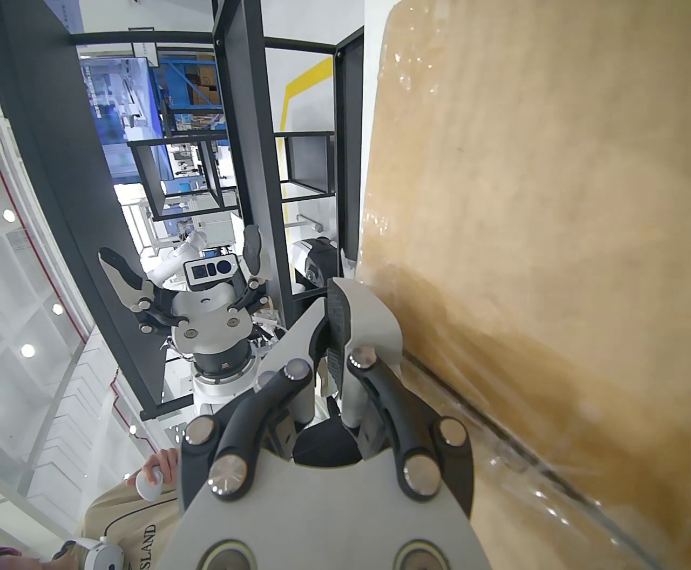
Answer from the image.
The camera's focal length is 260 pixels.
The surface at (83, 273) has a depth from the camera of 0.391 metres.
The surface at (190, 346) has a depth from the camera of 0.246 metres.
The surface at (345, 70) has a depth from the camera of 0.714 metres.
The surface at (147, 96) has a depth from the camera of 2.232 metres.
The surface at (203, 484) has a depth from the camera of 0.060 metres.
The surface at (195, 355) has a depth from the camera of 0.265 metres.
